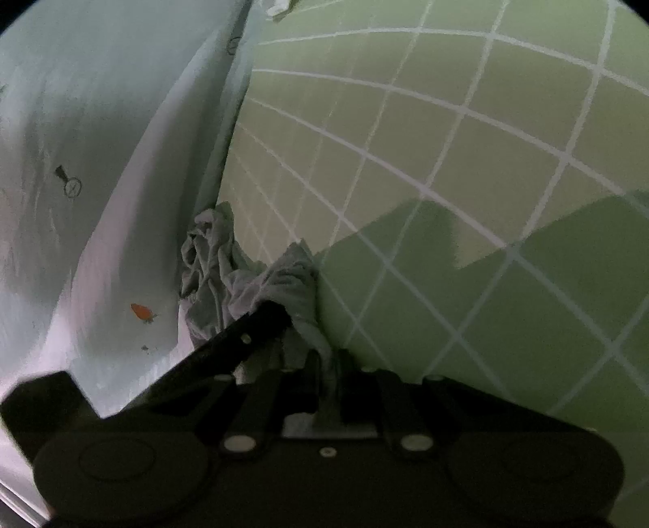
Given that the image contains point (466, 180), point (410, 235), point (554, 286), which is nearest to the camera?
point (554, 286)

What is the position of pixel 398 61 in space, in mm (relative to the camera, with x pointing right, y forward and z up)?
(36, 125, 113)

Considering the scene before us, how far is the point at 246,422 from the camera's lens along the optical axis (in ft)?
0.207

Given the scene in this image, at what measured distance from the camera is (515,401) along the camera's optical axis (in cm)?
8.6

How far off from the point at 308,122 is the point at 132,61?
26.8 cm

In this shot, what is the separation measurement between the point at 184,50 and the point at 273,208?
26.2 centimetres

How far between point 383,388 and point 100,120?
0.414 m

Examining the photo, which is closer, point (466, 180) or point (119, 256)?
point (466, 180)

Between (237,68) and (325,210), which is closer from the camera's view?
(325,210)

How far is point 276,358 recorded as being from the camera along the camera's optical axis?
170 mm

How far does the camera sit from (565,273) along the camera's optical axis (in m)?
0.073

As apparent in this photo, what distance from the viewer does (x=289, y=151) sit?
228 millimetres

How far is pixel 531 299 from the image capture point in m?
0.083

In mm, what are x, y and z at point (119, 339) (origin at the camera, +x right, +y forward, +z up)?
(-407, 483, -112)

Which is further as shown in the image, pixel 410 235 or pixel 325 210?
pixel 325 210

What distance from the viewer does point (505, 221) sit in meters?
0.091

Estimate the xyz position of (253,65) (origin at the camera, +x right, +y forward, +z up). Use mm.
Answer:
(-100, 320, 283)

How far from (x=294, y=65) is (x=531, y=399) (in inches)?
11.48

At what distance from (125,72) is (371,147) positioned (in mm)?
335

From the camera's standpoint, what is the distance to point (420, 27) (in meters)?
0.110

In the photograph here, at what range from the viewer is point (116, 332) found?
0.467m

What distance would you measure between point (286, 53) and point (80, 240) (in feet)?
1.230

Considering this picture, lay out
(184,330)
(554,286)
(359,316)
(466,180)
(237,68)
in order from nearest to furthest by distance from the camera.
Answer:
(554,286) < (466,180) < (359,316) < (237,68) < (184,330)
